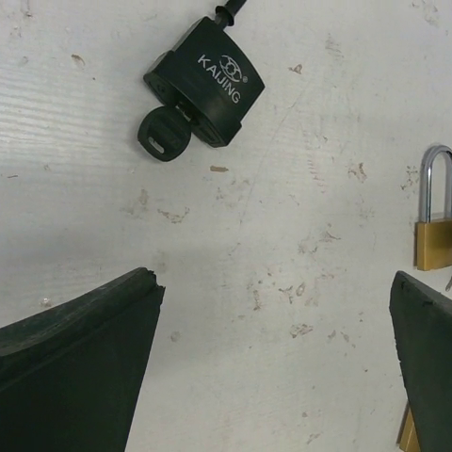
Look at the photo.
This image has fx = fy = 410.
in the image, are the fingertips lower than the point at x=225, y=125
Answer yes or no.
yes
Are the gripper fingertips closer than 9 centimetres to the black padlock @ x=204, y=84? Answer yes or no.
no
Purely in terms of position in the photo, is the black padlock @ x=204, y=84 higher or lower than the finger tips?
higher
